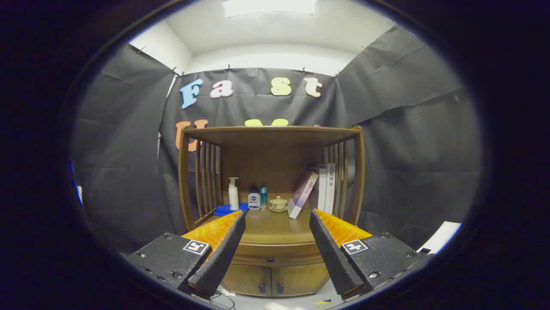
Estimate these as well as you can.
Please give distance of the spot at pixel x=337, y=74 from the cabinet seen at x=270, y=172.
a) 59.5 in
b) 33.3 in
a) 59.5 in
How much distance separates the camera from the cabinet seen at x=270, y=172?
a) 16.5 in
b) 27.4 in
b) 27.4 in
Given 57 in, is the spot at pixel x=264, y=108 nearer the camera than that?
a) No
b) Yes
b) Yes
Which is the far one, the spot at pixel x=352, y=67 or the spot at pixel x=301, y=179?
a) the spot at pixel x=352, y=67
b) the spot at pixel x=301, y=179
a) the spot at pixel x=352, y=67
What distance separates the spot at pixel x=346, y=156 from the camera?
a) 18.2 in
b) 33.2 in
a) 18.2 in
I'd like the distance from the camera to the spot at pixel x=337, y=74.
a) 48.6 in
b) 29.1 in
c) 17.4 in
a) 48.6 in
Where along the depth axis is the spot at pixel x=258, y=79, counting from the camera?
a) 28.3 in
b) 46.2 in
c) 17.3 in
b) 46.2 in
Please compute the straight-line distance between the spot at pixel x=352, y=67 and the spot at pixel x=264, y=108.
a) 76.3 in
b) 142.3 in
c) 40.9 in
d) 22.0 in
c) 40.9 in
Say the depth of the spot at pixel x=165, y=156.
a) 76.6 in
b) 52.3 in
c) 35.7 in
c) 35.7 in
